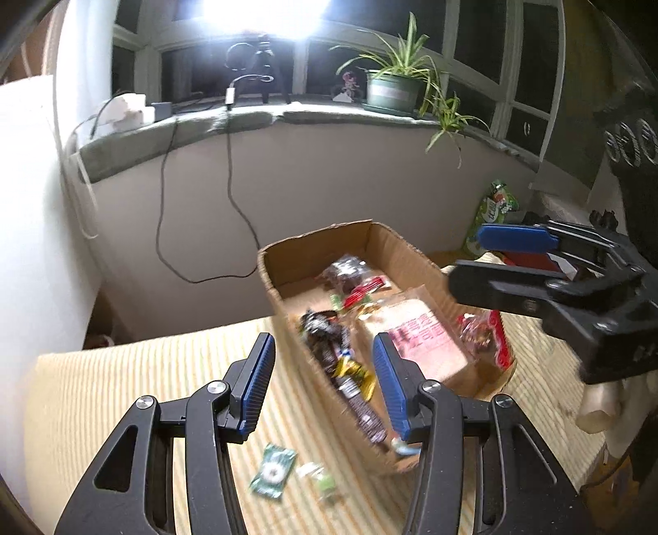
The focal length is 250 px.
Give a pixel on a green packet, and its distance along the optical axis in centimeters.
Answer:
(274, 471), 15.7 centimeters

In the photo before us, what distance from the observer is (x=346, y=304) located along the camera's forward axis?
280 millimetres

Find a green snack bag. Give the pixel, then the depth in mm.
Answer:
[494,210], 714 mm

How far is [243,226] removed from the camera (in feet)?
1.719

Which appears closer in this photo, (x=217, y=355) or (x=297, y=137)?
(x=217, y=355)

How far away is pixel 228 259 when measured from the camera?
0.557 metres

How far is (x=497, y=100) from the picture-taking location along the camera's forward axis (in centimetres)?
122.7

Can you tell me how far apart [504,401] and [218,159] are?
0.508 meters

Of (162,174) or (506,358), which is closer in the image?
(506,358)

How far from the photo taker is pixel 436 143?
55.4cm

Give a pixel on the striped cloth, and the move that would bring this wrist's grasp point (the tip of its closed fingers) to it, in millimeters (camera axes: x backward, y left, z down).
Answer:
[123,379], offset (-59, 216, 79)

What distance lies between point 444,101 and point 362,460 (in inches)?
23.33

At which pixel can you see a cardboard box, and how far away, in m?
[313, 255], 0.321 m

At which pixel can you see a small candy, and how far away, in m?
(325, 482), 0.148 m

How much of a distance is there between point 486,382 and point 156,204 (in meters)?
0.605

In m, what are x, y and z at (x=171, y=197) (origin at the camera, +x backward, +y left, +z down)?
(-0.415, 0.301, -0.149)

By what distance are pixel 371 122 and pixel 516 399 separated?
56.0cm

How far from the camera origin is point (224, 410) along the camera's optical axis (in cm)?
7.0

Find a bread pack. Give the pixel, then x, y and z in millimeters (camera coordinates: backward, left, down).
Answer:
(424, 342), at (-223, -95, 66)

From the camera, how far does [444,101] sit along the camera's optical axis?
38.7 cm

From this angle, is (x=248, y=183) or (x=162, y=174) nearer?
(x=162, y=174)

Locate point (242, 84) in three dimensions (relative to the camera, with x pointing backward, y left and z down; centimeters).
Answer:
(-42.3, 18.2, -41.6)

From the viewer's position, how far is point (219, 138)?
389 millimetres
